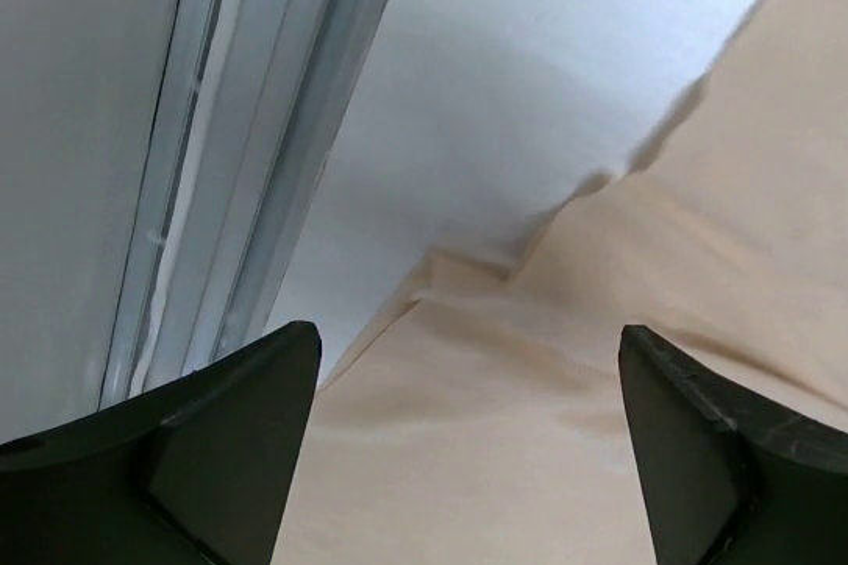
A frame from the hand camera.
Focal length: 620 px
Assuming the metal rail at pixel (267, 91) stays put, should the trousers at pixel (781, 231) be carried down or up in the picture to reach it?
up
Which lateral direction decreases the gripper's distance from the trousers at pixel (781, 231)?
right
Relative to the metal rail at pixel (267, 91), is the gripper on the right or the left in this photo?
right
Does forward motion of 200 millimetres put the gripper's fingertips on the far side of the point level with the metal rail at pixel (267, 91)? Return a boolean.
true
